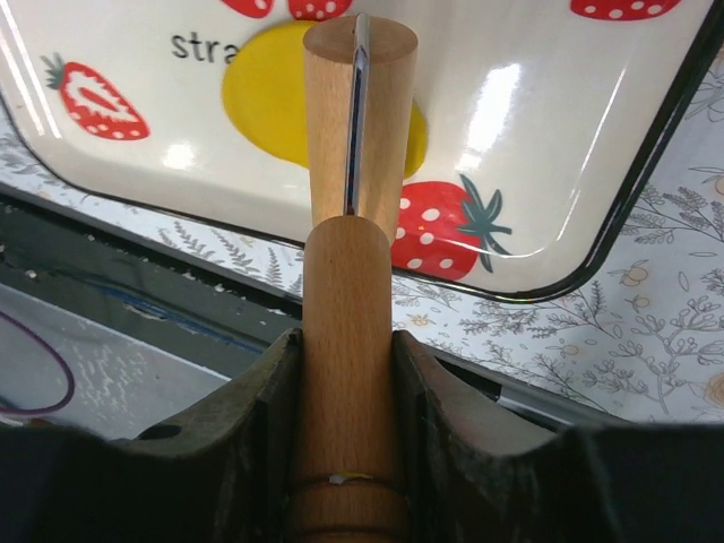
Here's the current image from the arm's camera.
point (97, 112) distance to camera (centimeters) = 29.1
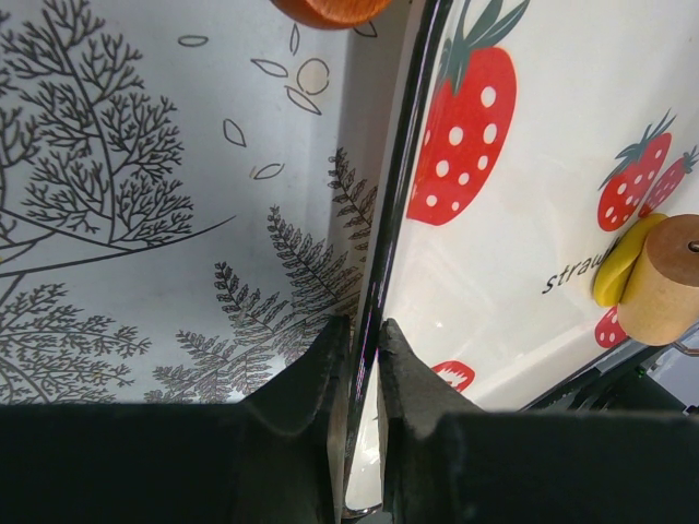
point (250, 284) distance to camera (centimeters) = 11.8
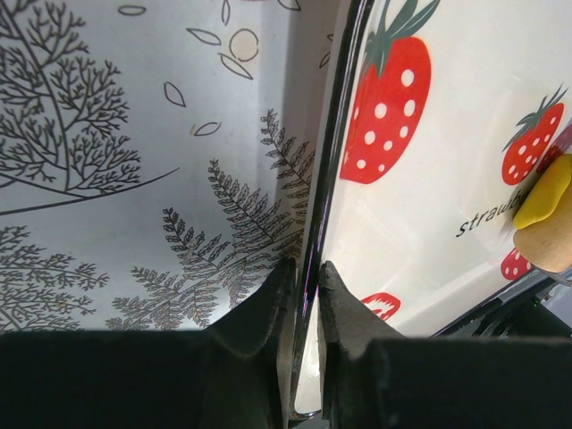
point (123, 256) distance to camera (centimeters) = 10.6
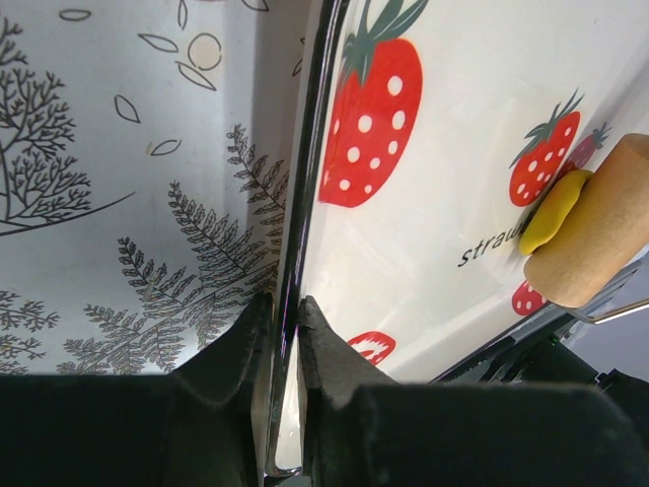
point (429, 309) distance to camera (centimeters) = 24.7
